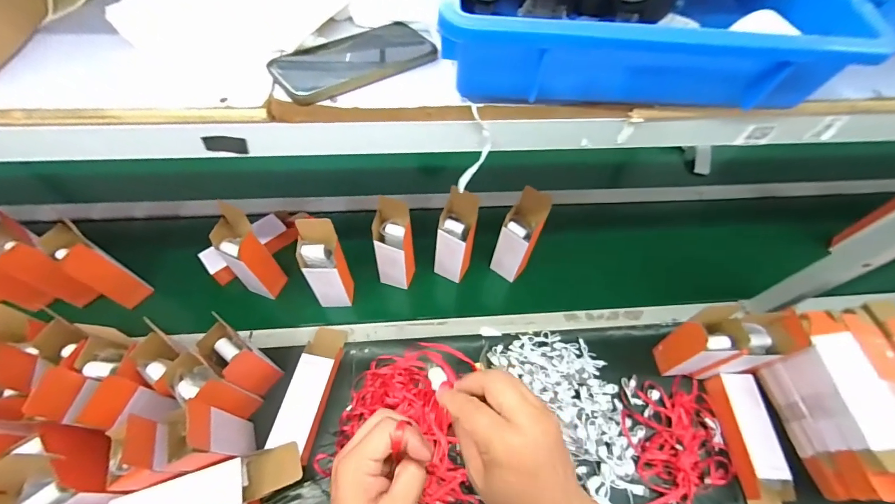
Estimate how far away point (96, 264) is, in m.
0.712
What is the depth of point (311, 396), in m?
0.679
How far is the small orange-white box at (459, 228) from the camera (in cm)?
79.4
